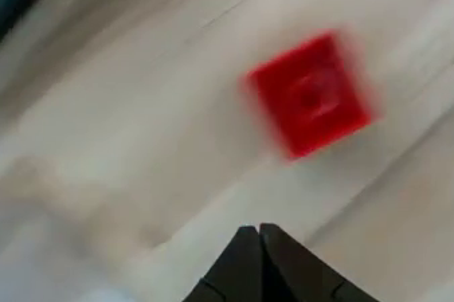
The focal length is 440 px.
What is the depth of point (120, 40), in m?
0.158
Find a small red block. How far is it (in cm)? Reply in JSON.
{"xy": [312, 93], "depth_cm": 15.0}
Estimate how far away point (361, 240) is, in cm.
17.1
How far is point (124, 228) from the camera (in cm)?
17.9
